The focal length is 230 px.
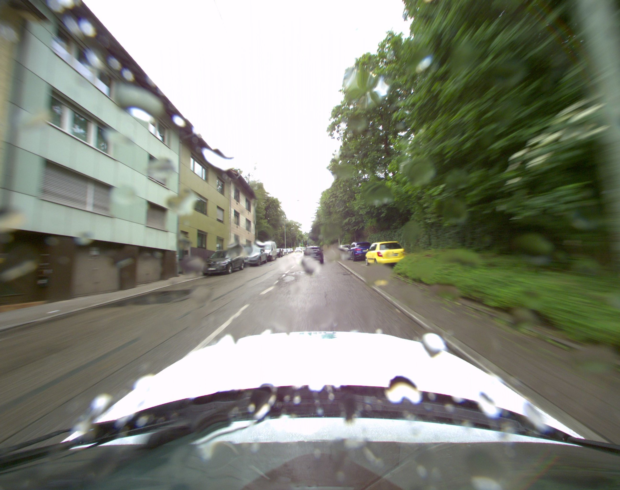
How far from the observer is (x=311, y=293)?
7395mm

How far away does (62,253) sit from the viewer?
815cm

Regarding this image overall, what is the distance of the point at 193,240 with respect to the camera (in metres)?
16.8

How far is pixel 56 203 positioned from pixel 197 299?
610 cm

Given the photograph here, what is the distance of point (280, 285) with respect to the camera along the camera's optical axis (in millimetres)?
9191

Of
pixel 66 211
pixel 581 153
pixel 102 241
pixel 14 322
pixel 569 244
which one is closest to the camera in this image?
pixel 581 153

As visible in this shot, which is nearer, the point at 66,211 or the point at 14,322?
the point at 14,322

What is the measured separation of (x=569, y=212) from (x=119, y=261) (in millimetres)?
14978

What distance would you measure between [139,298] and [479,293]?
9.96 metres

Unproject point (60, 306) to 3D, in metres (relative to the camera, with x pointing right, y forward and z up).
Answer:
(-7.71, 7.05, -1.89)

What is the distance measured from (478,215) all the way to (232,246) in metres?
22.2

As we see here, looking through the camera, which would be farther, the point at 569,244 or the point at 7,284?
the point at 7,284

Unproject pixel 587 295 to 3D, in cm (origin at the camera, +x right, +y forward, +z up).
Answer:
(380, 322, -70)

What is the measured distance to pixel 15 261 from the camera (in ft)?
23.3

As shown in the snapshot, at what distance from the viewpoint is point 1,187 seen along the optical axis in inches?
260

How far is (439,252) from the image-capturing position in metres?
9.54

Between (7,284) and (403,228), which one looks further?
(403,228)

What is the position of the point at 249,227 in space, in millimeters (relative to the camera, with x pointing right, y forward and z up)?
(-8799, 31480, 2161)

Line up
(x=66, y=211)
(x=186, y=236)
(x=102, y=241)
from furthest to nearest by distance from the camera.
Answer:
(x=186, y=236), (x=102, y=241), (x=66, y=211)

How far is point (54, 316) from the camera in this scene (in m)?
6.07

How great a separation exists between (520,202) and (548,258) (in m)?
3.03

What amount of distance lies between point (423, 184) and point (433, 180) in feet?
2.02

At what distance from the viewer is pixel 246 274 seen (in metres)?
14.0
